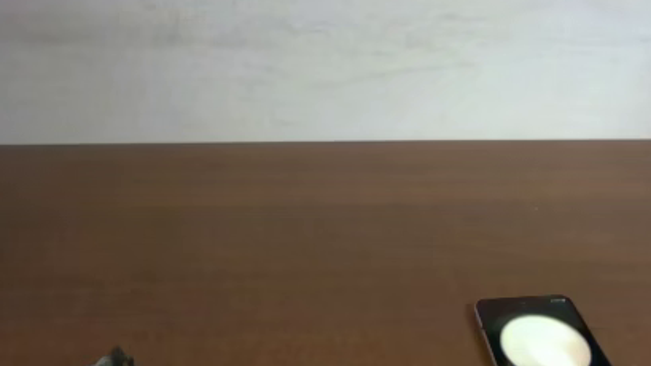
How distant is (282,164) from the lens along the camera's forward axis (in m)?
0.57

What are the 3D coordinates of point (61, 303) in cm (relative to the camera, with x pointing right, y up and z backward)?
(-18.3, -8.4, -37.8)

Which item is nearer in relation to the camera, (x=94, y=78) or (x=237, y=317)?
(x=237, y=317)

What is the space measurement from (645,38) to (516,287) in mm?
378

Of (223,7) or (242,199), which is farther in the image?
(223,7)

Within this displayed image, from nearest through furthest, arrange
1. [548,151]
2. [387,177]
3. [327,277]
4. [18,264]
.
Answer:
[327,277] < [18,264] < [387,177] < [548,151]

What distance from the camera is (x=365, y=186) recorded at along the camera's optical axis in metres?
0.52

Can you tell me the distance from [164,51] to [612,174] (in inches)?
19.58

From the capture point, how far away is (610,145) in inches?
23.64

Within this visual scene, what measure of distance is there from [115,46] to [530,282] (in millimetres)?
474

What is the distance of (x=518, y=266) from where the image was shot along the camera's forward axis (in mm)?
394

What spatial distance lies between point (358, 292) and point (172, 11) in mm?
359

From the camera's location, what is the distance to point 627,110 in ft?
1.96

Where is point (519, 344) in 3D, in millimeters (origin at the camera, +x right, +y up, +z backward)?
(123, -103, -312)

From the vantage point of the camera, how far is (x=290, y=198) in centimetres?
50.2

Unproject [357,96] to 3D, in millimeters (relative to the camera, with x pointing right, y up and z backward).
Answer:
(37, 98, -595)

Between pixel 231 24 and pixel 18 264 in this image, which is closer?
pixel 18 264

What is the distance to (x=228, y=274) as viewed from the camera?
400 millimetres

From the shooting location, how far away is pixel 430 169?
1.798ft

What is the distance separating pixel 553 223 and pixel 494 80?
8.13 inches

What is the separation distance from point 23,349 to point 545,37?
1.821 feet

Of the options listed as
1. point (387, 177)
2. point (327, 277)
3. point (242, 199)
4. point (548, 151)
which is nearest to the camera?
point (327, 277)

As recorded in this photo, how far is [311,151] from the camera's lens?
596mm
